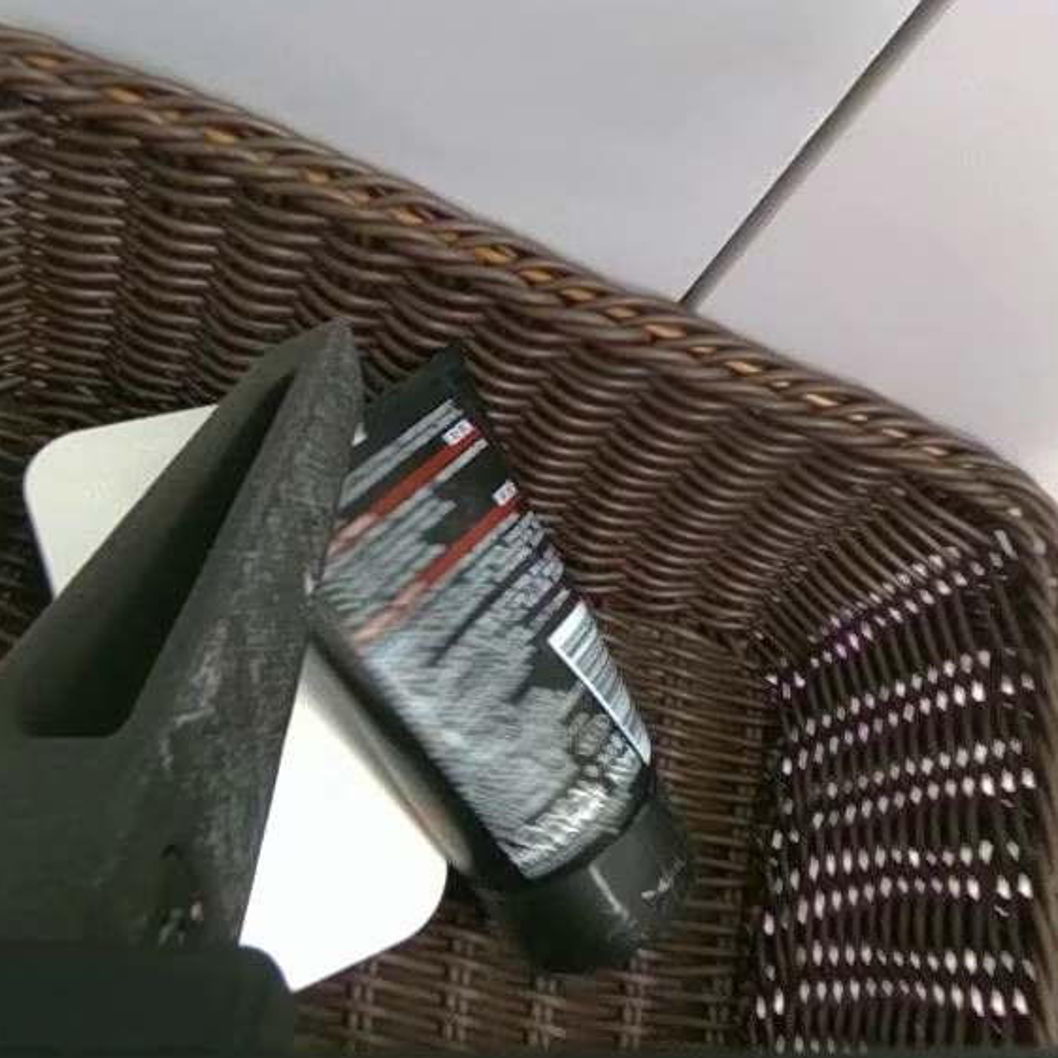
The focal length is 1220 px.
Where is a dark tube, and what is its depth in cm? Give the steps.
Position in the image: (489, 657)
Edges: (360, 743), (596, 627)
Span in pixels = √((596 - 360)² + (743 - 627)²) = 263 px
Real span ≈ 5.7 cm
Depth = focal length · real span / span in pixels = 1220 · 5.7 / 263 = 26.4 cm
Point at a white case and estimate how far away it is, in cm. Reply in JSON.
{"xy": [329, 845], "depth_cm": 24.8}
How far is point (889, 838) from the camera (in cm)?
29.8
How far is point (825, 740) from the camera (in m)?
0.33
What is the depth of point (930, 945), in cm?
27.3
